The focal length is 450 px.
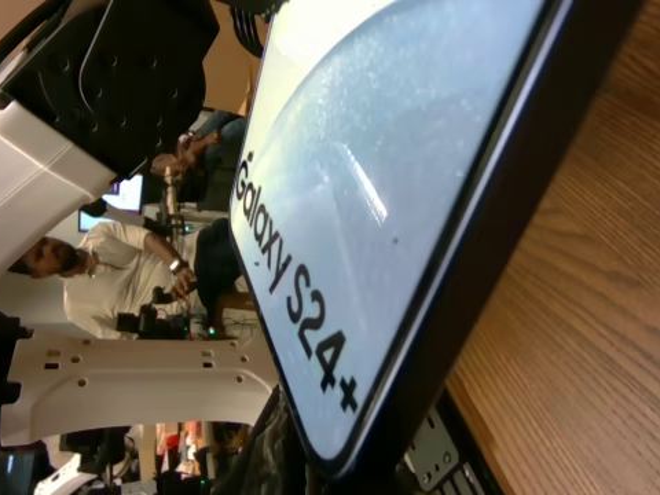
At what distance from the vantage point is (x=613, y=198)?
0.991ft

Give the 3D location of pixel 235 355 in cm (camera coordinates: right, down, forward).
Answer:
(-7.9, 9.1, 37.7)

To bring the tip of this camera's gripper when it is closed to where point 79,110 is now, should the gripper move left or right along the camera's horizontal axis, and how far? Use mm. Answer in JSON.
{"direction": "left", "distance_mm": 116}

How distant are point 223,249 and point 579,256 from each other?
1.722m

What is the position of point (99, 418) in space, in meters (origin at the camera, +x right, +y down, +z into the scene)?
(-0.173, 0.128, 0.332)

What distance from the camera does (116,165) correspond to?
8.74 inches

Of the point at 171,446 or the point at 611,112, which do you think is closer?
the point at 611,112

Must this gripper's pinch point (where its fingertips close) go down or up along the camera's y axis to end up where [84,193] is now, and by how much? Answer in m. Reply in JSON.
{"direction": "up", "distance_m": 0.062}

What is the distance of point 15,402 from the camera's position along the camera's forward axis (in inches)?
11.87

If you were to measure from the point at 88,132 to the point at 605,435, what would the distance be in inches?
14.12

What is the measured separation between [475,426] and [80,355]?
332 mm

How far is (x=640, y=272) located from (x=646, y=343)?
44mm

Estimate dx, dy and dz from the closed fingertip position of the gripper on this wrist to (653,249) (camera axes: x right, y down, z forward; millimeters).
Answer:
(204, -33, 183)

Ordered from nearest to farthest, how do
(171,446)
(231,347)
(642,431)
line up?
1. (642,431)
2. (231,347)
3. (171,446)

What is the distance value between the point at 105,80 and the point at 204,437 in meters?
1.597

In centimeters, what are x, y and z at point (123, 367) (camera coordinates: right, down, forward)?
(-15.6, 9.1, 33.4)

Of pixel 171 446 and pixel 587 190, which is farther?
pixel 171 446

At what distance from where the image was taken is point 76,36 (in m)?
0.196

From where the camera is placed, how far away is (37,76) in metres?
0.196

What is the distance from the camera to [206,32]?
8.14 inches

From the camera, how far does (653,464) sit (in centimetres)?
27.0

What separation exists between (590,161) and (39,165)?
0.345 meters

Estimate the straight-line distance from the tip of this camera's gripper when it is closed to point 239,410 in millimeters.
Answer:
305

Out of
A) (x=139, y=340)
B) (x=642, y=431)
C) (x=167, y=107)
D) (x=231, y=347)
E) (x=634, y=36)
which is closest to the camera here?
(x=167, y=107)

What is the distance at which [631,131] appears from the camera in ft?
0.968

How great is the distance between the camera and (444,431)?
0.405 m

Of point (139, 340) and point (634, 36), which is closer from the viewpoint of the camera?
point (634, 36)
